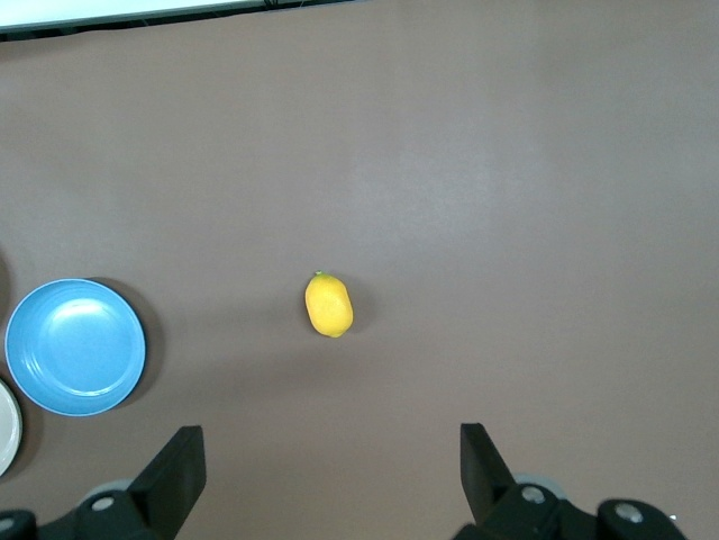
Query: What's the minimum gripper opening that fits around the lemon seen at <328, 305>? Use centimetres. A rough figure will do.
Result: 6 centimetres
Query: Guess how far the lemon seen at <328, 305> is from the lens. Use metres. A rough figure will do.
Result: 0.57 metres
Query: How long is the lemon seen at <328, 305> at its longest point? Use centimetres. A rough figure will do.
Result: 9 centimetres
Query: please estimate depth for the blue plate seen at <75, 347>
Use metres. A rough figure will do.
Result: 0.62 metres
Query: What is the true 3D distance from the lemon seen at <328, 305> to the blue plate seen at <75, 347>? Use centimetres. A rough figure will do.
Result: 38 centimetres
